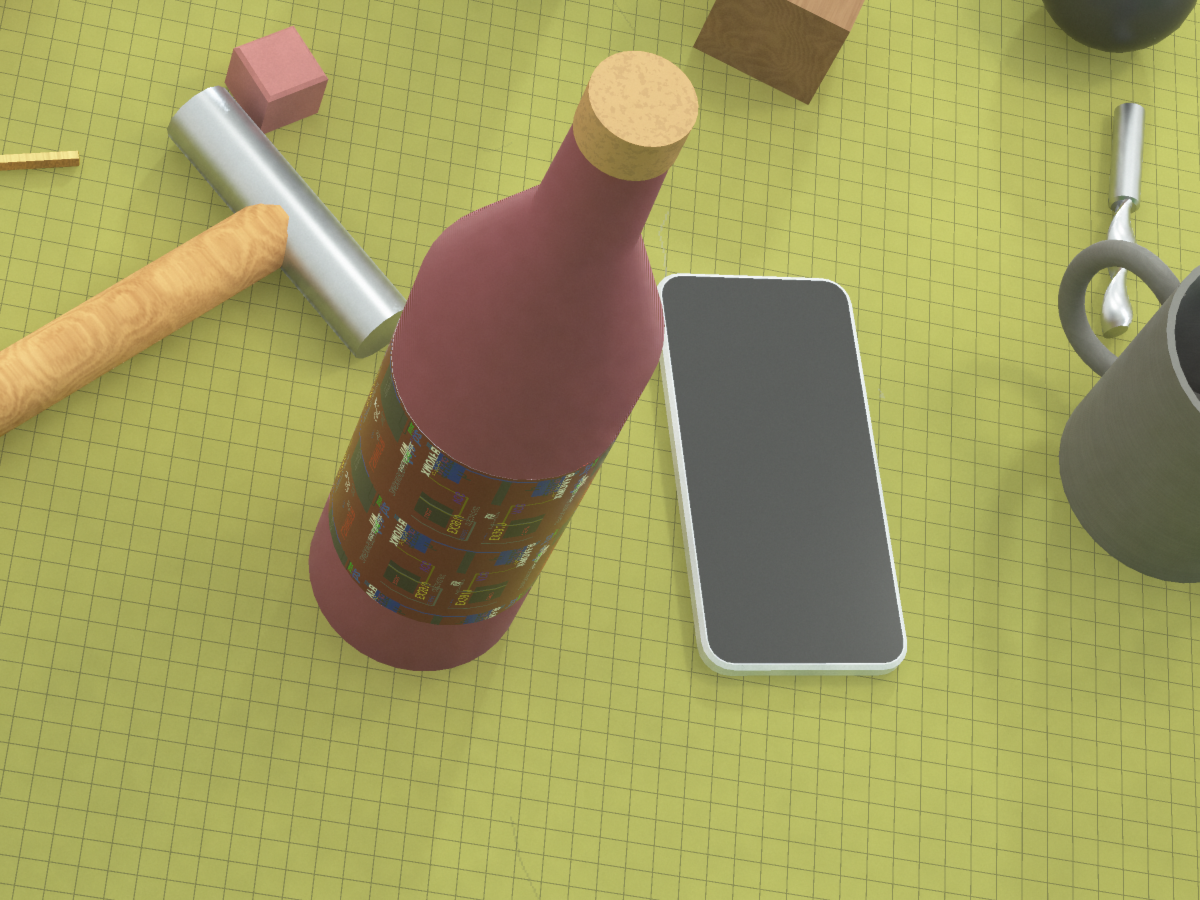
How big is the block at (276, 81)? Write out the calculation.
Actual size ≈ 3.4 cm
Edge pixels: (251, 41), (300, 119)
Size in the image = sqrt((300 - 251)^2 + (119 - 41)^2) = 92 px
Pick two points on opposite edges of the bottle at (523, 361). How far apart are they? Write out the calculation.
Actual size ≈ 7.4 cm
Edge pixels: (408, 297), (626, 419)
Size in the image = sqrt((626 - 408)^2 + (419 - 297)^2) = 250 px
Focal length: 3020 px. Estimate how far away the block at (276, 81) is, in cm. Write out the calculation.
Depth = focal length * actual size / size in the image = 3020 * 3.4 / 92 = 111.6 cm
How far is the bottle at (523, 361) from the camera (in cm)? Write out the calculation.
Depth = focal length * actual size / size in the image = 3020 * 7.4 / 250 = 89.4 cm
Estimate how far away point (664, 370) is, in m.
1.109
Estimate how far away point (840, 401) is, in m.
1.119
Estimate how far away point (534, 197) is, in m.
0.843
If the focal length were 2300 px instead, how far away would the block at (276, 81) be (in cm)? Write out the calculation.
Depth = focal length * actual size / size in the image = 2300 * 3.4 / 92 = 85.0 cm
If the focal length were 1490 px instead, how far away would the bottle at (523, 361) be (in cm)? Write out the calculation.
Depth = focal length * actual size / size in the image = 1490 * 7.4 / 250 = 44.1 cm
